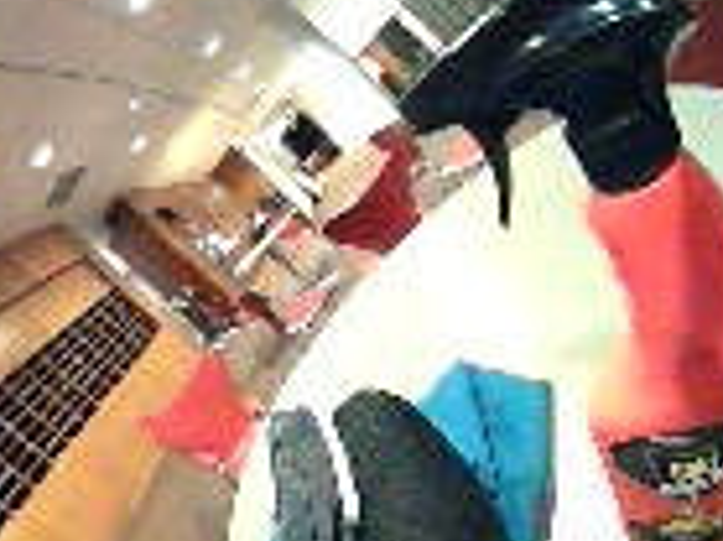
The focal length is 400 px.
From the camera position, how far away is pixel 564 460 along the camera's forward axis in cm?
32.0

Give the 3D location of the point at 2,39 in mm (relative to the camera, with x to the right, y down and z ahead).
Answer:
(-2078, -1691, 1752)

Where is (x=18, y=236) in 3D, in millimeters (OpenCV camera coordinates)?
(-3967, -603, 3660)

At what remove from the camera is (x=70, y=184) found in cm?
401.6

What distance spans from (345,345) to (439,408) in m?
0.379

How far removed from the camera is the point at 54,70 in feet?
8.072

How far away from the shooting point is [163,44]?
3700mm

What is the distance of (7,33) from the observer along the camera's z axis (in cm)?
176.3

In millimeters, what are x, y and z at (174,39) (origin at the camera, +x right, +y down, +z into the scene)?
(-1762, -2602, 3790)

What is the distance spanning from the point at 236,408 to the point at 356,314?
3.426ft

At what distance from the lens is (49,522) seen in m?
1.958

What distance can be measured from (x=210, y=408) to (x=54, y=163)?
11.786 ft

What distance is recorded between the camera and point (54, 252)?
13.482 feet

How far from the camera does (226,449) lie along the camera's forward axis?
4.915 ft

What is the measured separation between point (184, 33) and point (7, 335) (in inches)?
148.52

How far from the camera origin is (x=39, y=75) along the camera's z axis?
2351 mm
